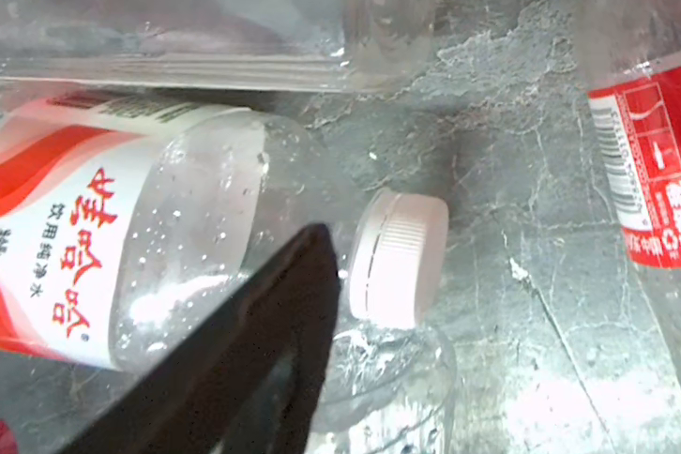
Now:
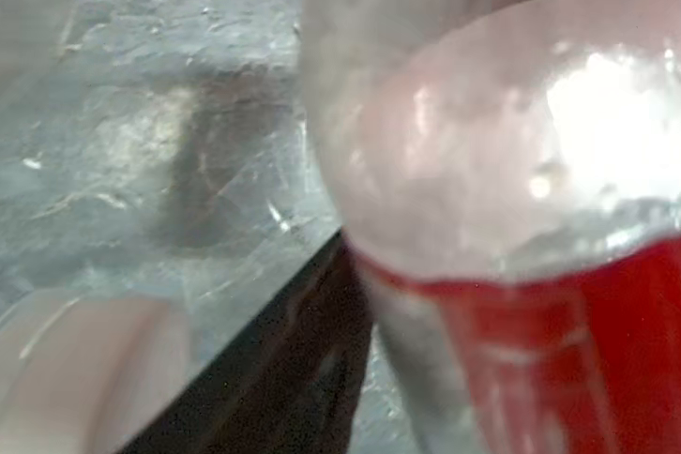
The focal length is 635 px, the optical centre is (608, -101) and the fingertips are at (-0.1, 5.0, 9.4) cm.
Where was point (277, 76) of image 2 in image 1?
[498, 110]
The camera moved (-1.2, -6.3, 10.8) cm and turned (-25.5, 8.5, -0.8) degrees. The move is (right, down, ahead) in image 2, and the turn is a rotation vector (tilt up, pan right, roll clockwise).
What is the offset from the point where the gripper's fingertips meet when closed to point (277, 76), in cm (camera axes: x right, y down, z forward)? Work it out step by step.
In image 1: (498, 110)
Lens distortion: small
Without the rotation = (498, 110) rotated by (25.5, -8.5, 0.8) degrees = (402, -181)
Parallax in y = -181 - 76 = -257 px
Pixels from centre = -181 - (-101) = -80 px
Depth = (focal length * move down - pixels from centre * move ahead) / parallax = (635 * (-6.3) - (-80) * 10.8) / (-257) = (-4000.5 - (-864)) / (-257) = -3136.5 / (-257) = 12.2 cm
Right of the camera ≈ -6.4 cm
Down from the camera ≈ 3.2 cm
From the fingertips = (right, down, depth) - fingertips = (-6.4, 3.2, 12.2) - (-0.1, 5.0, 9.4) = (-6.3, -1.8, 2.8) cm
Between the fingers? no
